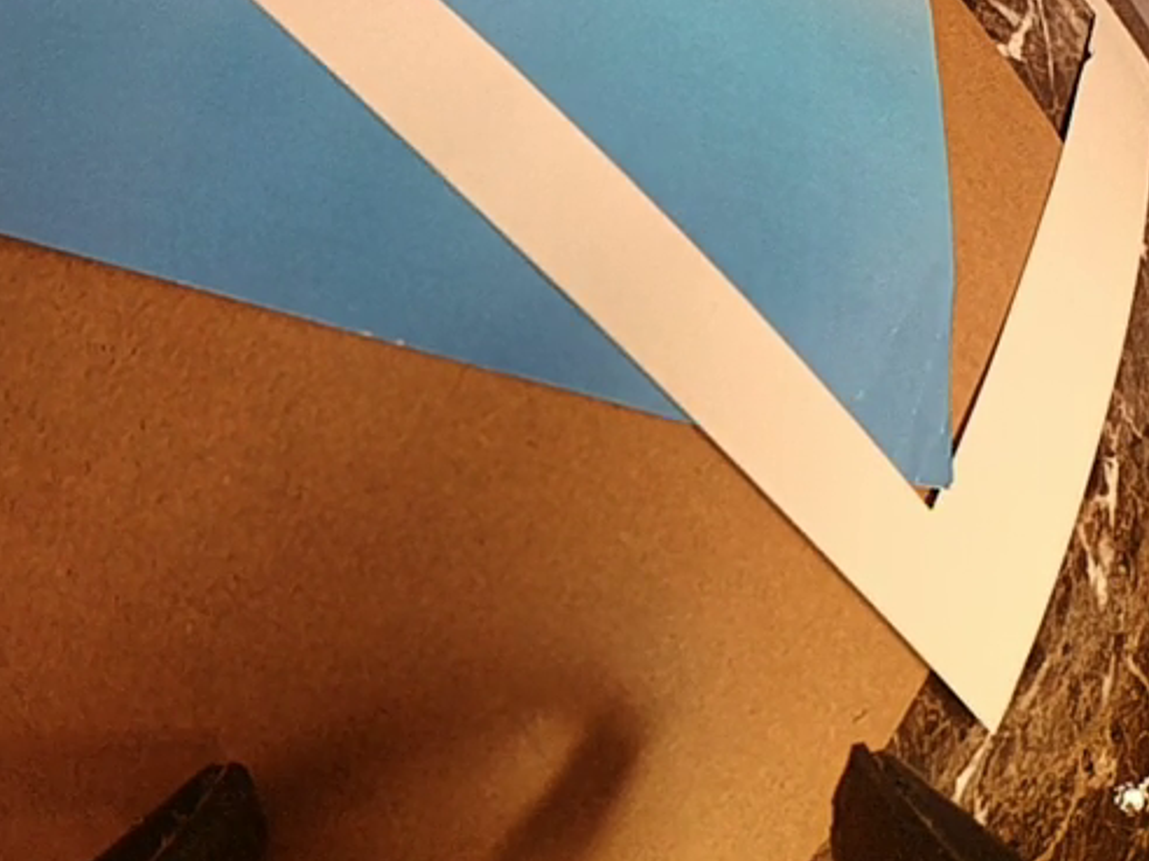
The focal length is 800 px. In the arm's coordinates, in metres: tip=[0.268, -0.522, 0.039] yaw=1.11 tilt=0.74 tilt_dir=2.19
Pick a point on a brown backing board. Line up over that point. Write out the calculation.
Brown backing board: pixel (272, 593)
Spot straight below the gripper: (498, 774)
Offset right in the picture ≈ -0.033 m
Offset up in the picture ≈ 0.028 m
Picture right, in the arm's axes = (cos(yaw), sin(yaw)) = (cos(1.11), sin(1.11)) = (0.445, 0.896)
Picture up, in the arm's axes = (-sin(yaw), cos(yaw)) = (-0.896, 0.445)
Move = offset right * picture right + offset up * picture up = -0.033 * (0.445, 0.896) + 0.028 * (-0.896, 0.445) = (-0.040, -0.017) m
Goal = tip + move = (0.268, -0.522) + (-0.040, -0.017) = (0.228, -0.539) m
Length of the move = sqrt((-0.040)^2 + (-0.017)^2) = 0.043 m
Lined up to begin with (within 0.02 m)? 0.043 >= 0.02, so no
